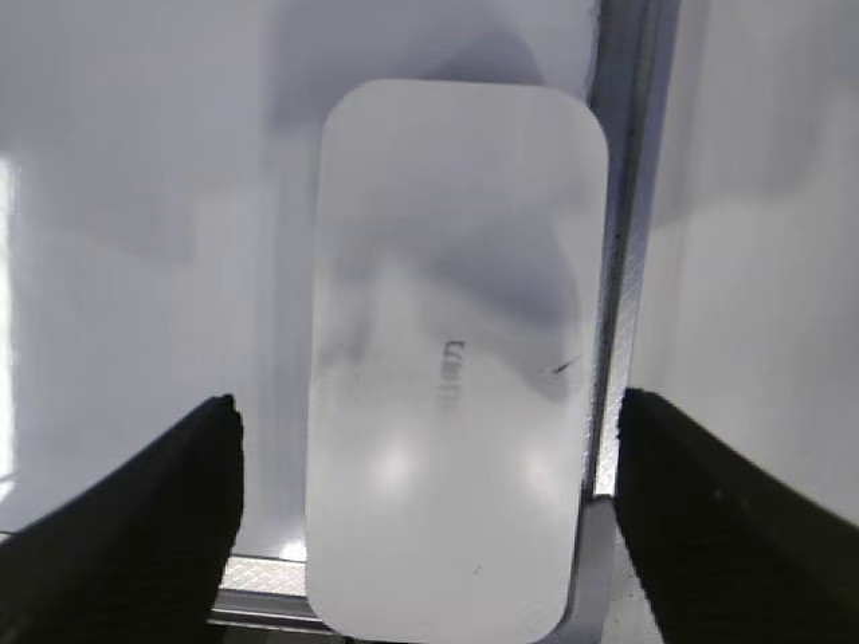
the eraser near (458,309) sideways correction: 0.007 meters right
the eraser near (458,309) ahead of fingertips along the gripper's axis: 0.028 meters
